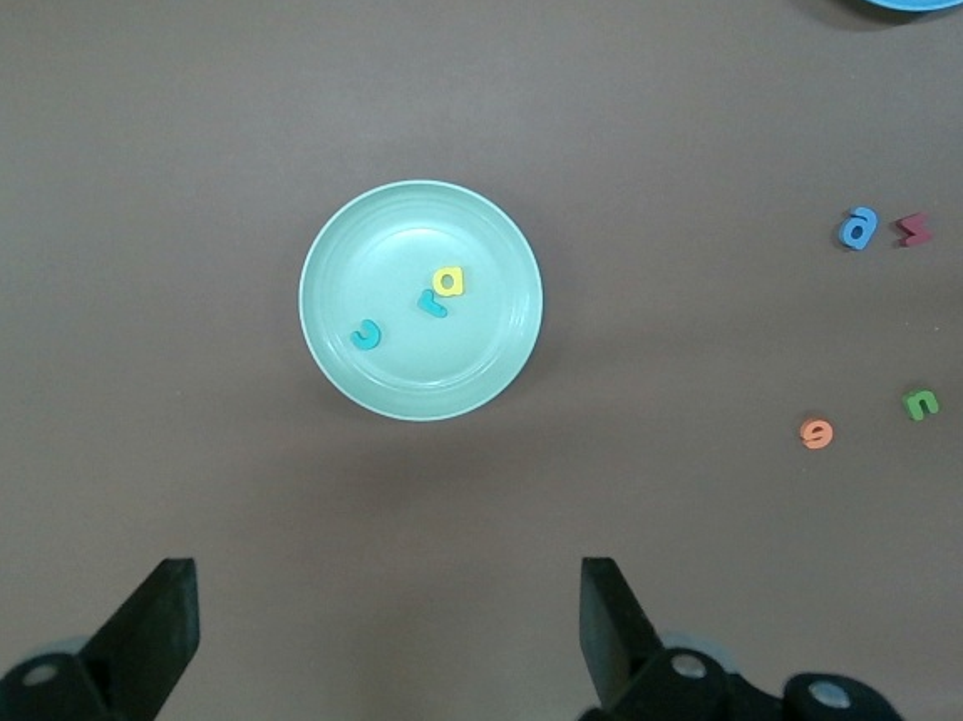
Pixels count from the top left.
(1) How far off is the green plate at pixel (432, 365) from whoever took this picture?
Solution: I'd estimate 55.3 centimeters.
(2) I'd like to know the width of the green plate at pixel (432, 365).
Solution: Maybe 19.6 centimeters.
